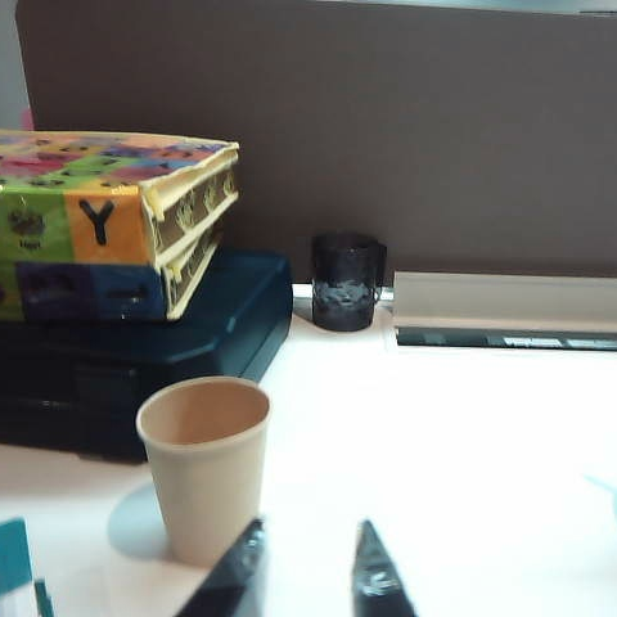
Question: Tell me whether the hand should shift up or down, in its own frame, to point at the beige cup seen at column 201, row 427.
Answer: Go down.

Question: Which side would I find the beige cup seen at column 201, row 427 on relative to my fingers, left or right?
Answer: The answer is left.

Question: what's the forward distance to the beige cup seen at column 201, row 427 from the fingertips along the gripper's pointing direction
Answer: About 0.225m along the axis.

